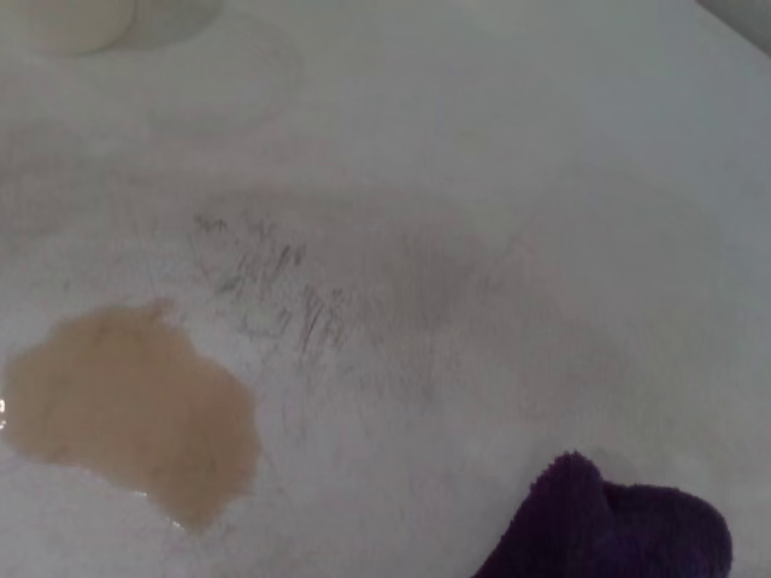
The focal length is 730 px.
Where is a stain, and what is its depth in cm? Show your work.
Position in the image: (133, 416)
Opposite edges: (27, 348), (260, 453)
Span in the image = √((260 - 27)² + (453 - 348)²) = 256 px
Actual span ≈ 7.5 cm
Distance from the camera = focal length · actual span / span in the image = 730 · 7.5 / 256 = 21.4 cm
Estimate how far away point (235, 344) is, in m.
0.221
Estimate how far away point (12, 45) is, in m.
0.273
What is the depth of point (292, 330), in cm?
22.6
